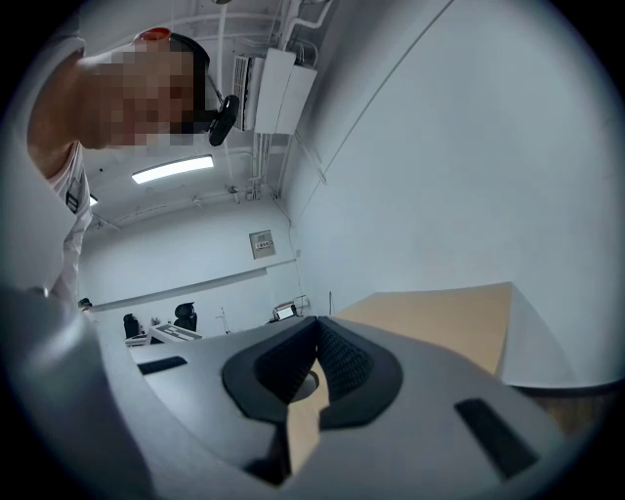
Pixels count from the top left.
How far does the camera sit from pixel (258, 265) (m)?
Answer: It's 2.75 meters away.
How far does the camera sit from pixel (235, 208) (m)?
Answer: 2.78 meters or so.
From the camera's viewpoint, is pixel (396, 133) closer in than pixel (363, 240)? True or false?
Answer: true
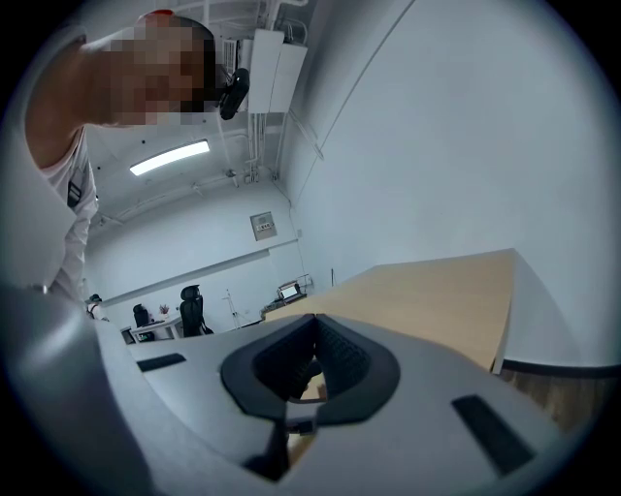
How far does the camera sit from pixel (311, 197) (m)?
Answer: It's 1.96 meters away.
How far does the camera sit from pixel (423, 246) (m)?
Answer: 0.78 meters or so.
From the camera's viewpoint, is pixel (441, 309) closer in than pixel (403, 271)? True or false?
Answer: true
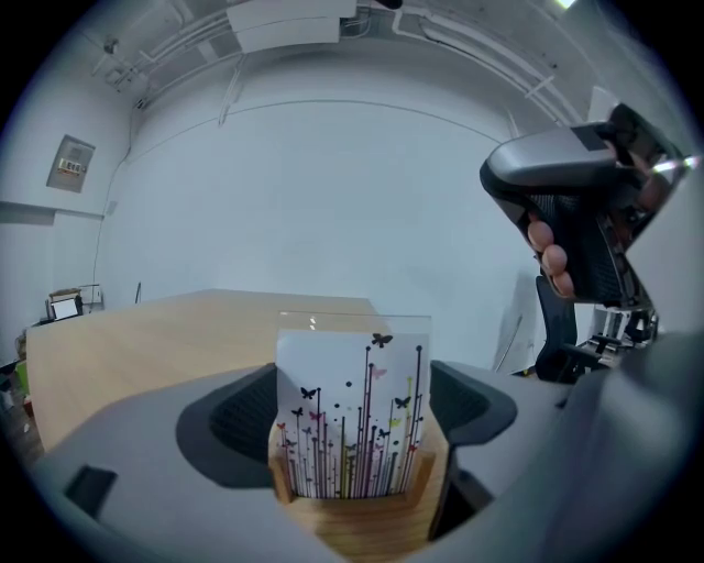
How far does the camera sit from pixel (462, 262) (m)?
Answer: It's 0.95 meters away.
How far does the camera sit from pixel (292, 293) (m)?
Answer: 0.92 meters or so.
